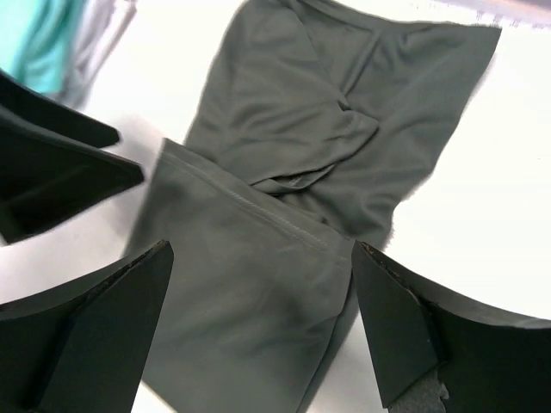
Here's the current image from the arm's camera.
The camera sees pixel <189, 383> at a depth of 29.4cm.
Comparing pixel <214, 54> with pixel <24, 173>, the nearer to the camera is pixel <24, 173>.
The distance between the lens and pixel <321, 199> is 26.5cm.
